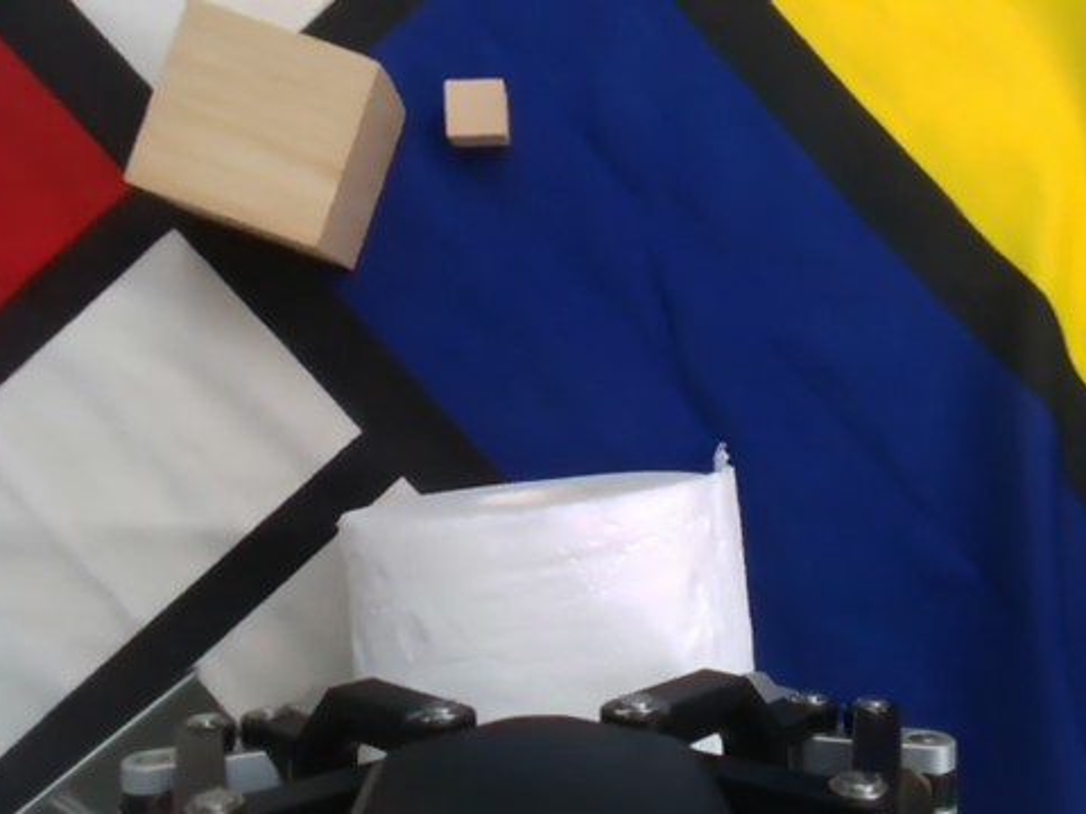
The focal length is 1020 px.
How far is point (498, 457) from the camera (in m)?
0.363
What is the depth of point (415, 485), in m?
0.362
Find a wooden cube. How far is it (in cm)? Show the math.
Position in the image: (263, 130)
Edges: (153, 87), (385, 172)
Size in pixels = sqrt((385 - 153)**2 + (172 - 87)**2) = 247 px
Real size ~ 7.5 cm
Distance from the camera = focal length * real size / size in pixels = 1020 * 7.5 / 247 = 31.0 cm
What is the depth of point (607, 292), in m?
0.364
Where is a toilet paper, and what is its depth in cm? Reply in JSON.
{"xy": [548, 593], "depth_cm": 21.4}
